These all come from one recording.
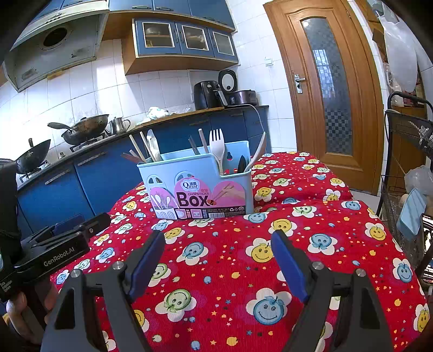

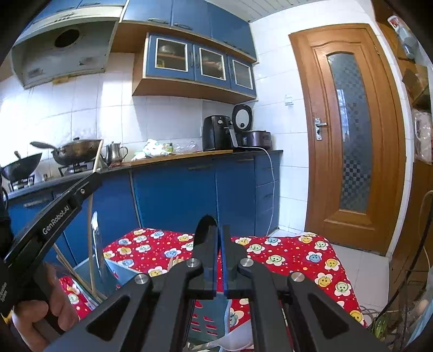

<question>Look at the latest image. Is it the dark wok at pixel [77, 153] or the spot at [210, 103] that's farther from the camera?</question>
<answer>The spot at [210, 103]</answer>
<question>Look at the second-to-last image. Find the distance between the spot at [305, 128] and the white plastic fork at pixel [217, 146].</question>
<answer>135 centimetres</answer>
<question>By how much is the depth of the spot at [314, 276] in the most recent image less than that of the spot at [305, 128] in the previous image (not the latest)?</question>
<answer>104 centimetres</answer>
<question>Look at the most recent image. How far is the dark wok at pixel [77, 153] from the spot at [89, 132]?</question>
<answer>39 centimetres</answer>
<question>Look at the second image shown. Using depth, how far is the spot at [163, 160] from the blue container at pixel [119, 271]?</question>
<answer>60 centimetres</answer>
